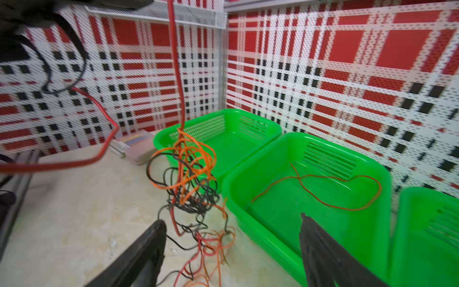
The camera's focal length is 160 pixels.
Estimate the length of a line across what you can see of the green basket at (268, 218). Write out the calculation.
Real span: about 28.4 cm
Edge pixels: (228, 207), (390, 211)
Span in pixels = sqrt((390 - 228)^2 + (211 - 207)^2) = 162 px
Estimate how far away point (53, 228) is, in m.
0.327
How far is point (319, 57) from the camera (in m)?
0.491
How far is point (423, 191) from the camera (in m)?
0.332
